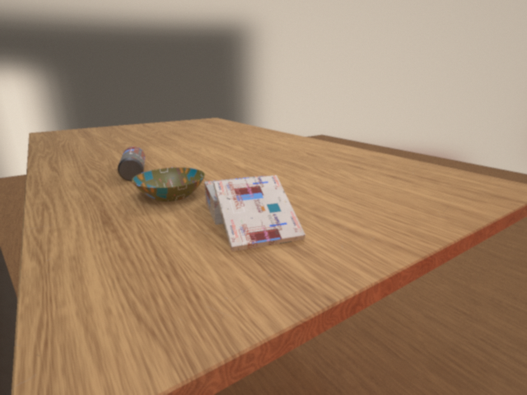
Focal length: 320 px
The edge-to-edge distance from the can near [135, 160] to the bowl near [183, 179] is 6.3 cm.
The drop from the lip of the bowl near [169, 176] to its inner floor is 3.6 cm.
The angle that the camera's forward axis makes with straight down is 70 deg.
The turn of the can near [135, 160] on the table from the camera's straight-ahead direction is 17 deg.
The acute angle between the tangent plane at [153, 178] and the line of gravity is 38 deg.
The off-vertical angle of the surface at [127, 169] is 0 deg.
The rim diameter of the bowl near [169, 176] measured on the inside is 13.0 cm.
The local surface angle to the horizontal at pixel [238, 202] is 24 deg.
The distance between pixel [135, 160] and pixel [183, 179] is 12.1 cm.
